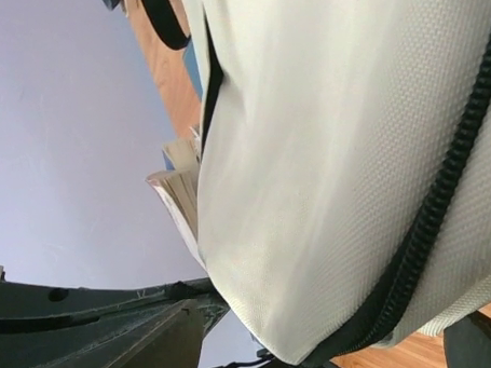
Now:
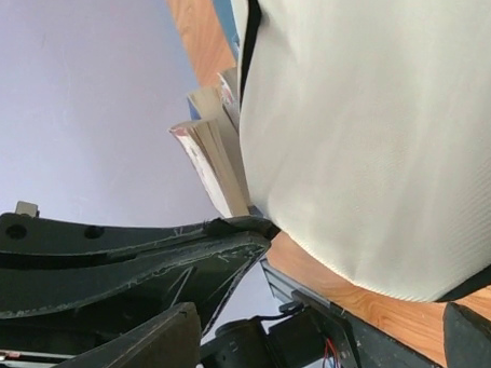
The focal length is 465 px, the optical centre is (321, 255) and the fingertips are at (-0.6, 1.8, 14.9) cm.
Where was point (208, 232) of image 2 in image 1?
[170, 295]
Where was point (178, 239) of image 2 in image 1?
[140, 301]
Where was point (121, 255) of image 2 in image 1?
[84, 317]
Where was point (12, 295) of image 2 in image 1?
out of view
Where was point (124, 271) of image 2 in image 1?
[86, 334]
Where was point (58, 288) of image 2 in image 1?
[19, 352]
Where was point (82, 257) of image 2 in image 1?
[45, 320]
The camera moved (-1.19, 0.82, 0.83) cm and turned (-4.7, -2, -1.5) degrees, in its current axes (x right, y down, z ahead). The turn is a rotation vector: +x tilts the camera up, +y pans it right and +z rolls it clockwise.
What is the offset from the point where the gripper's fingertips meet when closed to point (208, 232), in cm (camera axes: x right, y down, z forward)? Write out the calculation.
In image 1: (170, 295)
Lens distortion: small, but there's too little parallax to triangulate reliably
Depth ~ 20.2 cm
Right of the camera = (x - centre x) * depth / focal length = (208 - 321) * 20.2 / 465 = -4.9 cm
Down from the camera = (y - centre y) * depth / focal length = (232 - 255) * 20.2 / 465 = -1.0 cm
Offset = (right, down, depth) - fingertips = (-4.9, -1.0, 20.2) - (-0.6, 1.8, 14.9) = (-4.3, -2.8, 5.3) cm
Is that point where the fingertips would close? no
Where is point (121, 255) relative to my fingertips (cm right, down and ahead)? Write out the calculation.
In image 1: (84, 317)
Lens distortion: small, but there's too little parallax to triangulate reliably
Depth ~ 20.9 cm
Right of the camera = (x - centre x) * depth / focal length = (121 - 321) * 20.9 / 465 = -9.0 cm
Down from the camera = (y - centre y) * depth / focal length = (255 - 255) * 20.9 / 465 = 0.0 cm
Offset = (right, down, depth) - fingertips = (-9.0, 0.0, 20.9) - (-0.6, 1.8, 14.9) = (-8.4, -1.8, 6.0) cm
Is that point where the fingertips would close? no
